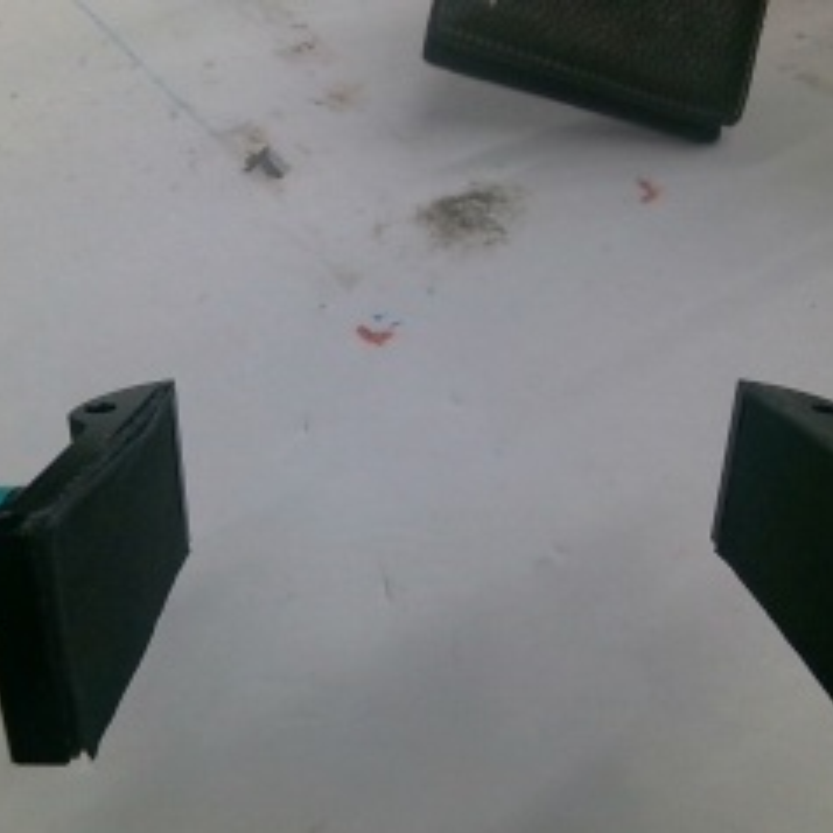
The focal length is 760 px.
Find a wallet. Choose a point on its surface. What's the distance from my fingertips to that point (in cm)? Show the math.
Where the fingertips would meet: at (453, 463), depth ≈ 11.2 cm
Wallet: at (645, 61), depth ≈ 23.2 cm
Ahead = object depth - fingertip depth = 23.2 - 11.2 = 12.0 cm
Right of the fingertips ≈ 7.1 cm
Down from the fingertips ≈ -11.7 cm
Distance = sqrt(ahead^2 + right^2 + down^2) = sqrt(12.0^2 + 7.1^2 + (-11.7)^2) = 18.2 cm
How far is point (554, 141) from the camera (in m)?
0.238
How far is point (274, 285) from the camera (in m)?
0.198
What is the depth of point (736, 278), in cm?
19.9
